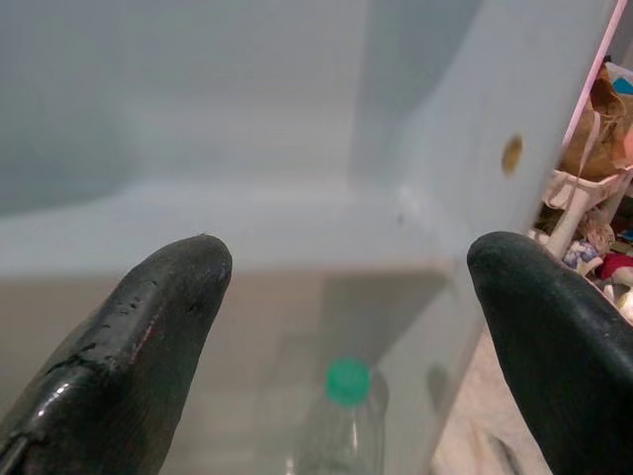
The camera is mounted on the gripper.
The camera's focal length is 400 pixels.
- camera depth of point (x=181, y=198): 21.5cm
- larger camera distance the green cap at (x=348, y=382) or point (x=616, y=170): point (x=616, y=170)
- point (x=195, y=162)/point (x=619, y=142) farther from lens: point (x=619, y=142)
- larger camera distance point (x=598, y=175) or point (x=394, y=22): point (x=598, y=175)
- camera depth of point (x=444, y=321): 21.9cm
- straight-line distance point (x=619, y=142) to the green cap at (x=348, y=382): 118.6cm
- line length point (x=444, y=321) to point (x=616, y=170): 113.2cm
